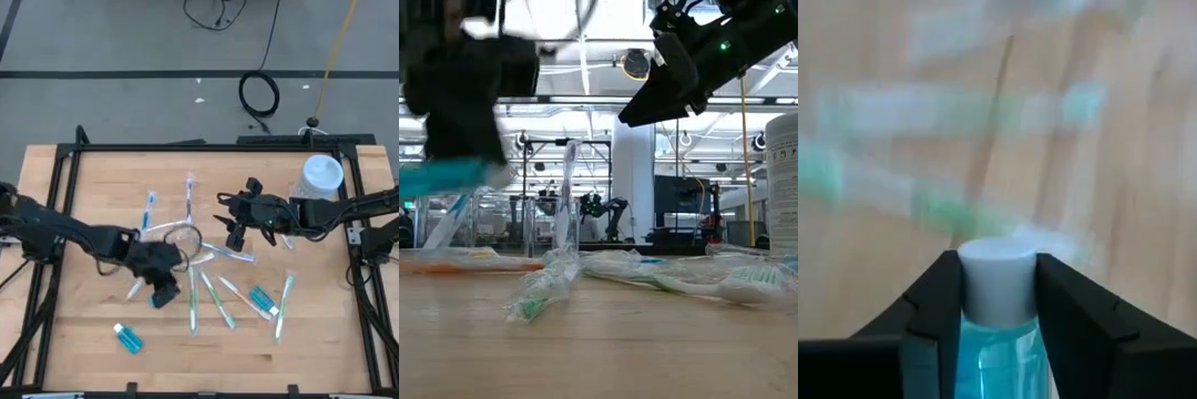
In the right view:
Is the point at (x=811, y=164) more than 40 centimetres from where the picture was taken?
No.
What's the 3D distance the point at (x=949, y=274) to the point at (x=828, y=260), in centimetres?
They're about 9.4 centimetres apart.
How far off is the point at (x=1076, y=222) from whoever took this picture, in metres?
That's 0.241 metres.
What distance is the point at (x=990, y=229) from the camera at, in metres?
Around 0.204 metres.
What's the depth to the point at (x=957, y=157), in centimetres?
Maybe 20.2 centimetres.
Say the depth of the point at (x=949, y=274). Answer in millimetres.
Roughly 88 millimetres.
